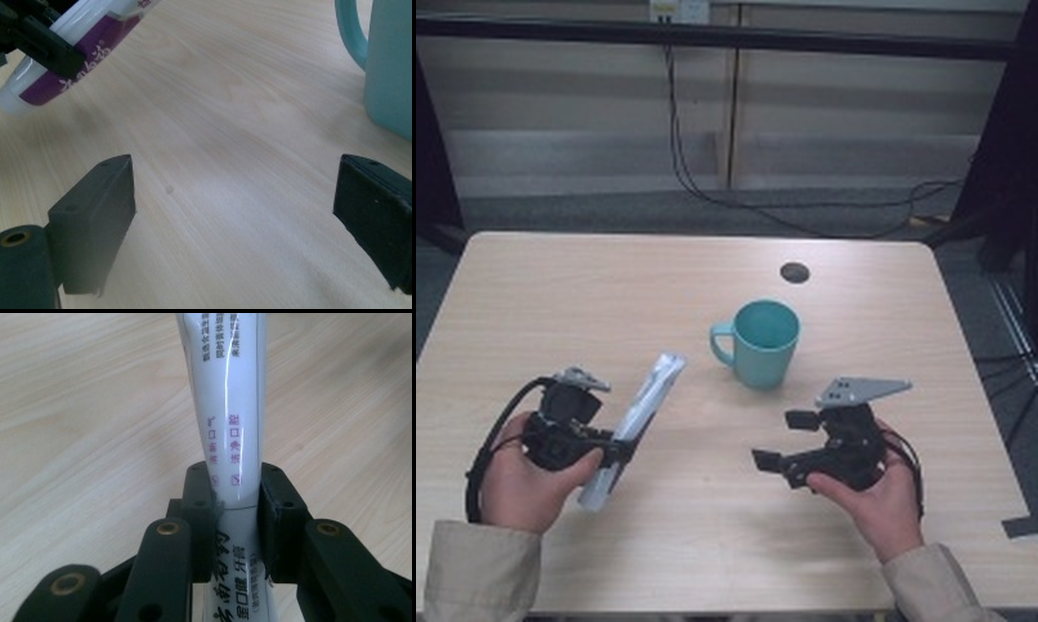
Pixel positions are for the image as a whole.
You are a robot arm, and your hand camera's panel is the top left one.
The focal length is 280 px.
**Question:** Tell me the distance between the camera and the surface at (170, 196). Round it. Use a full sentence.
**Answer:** As far as I can tell, the surface at (170, 196) is 0.20 metres from the camera.

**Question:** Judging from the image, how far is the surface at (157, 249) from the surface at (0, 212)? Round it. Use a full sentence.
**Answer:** The real-world distance between the surface at (157, 249) and the surface at (0, 212) is approximately 0.15 metres.

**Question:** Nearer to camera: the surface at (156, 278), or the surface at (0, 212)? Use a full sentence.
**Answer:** Of the surface at (156, 278) and the surface at (0, 212), the lower depth value goes to the surface at (156, 278).

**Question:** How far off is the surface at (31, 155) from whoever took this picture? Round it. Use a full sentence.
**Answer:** The camera's distance to the surface at (31, 155) comes out to 0.27 metres.

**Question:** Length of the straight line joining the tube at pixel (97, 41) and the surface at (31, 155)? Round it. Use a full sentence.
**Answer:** As the crow flies, the tube at pixel (97, 41) to the surface at (31, 155) is 0.15 metres.

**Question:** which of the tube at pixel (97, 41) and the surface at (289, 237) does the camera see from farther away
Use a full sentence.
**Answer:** Of the tube at pixel (97, 41) and the surface at (289, 237), the one with the larger depth is the tube at pixel (97, 41).

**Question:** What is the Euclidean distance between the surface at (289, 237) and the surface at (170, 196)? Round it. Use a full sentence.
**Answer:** The estimated distance from the surface at (170, 196) to the surface at (289, 237) is 0.08 metres.

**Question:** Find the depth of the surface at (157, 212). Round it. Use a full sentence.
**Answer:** The z-distance from the camera to the surface at (157, 212) is 0.19 metres.

